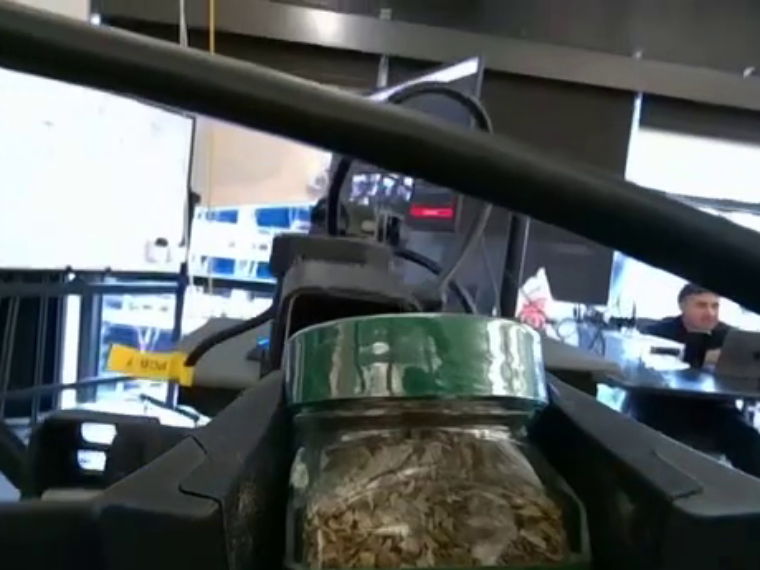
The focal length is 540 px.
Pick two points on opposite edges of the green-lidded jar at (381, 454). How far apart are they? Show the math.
Actual size ≈ 3.6 cm
Edge pixels: (296, 454), (539, 454)
Size in the image = 539 - 296 = 243 px
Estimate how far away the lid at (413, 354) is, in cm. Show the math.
Actual size ≈ 1.2 cm
Edge pixels: (413, 314), (414, 397)
Size in the image = sqrt((414 - 413)^2 + (397 - 314)^2) = 83 px
Depth = focal length * actual size / size in the image = 540 * 1.2 / 83 = 7.8 cm
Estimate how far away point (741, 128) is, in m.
2.574
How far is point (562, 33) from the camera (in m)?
2.394
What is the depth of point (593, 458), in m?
0.073
